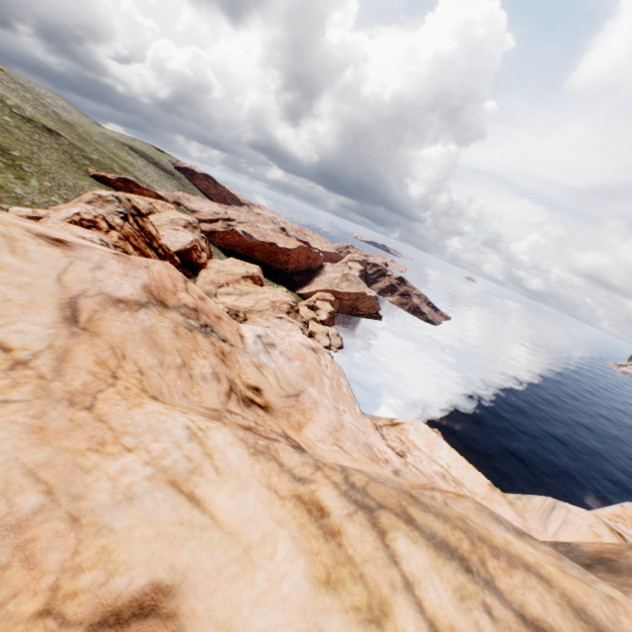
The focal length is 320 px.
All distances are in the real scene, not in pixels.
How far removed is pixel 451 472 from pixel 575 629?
10368mm

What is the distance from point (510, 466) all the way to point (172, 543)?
197 ft

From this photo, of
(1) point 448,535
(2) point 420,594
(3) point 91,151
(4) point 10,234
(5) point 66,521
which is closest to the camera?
(5) point 66,521

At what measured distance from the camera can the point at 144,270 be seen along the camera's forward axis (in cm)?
909

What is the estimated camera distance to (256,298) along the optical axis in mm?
51500

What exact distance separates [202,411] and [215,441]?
1106mm

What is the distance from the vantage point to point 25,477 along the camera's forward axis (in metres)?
3.81

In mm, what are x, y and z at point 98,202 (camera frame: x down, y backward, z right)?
(-14558, -40688, -28036)

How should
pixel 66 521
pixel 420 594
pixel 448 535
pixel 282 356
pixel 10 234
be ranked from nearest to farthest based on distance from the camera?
1. pixel 66 521
2. pixel 420 594
3. pixel 448 535
4. pixel 10 234
5. pixel 282 356

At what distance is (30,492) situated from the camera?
3695 mm

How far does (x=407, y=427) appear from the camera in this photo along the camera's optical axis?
16.9 meters

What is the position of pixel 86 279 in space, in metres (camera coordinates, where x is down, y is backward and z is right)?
(-0.81, -7.08, -5.14)

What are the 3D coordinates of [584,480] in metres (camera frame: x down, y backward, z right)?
(28.31, -54.41, 46.16)

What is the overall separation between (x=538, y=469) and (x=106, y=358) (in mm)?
66218

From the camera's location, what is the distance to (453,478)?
43.7 feet

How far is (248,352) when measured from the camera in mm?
10930

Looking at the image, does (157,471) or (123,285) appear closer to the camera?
(157,471)

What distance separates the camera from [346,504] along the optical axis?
545 centimetres

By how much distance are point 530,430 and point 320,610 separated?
77130mm

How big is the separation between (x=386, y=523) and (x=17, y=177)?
194ft

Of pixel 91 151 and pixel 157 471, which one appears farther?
pixel 91 151

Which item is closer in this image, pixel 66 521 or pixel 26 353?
pixel 66 521

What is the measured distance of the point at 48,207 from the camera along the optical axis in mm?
40844
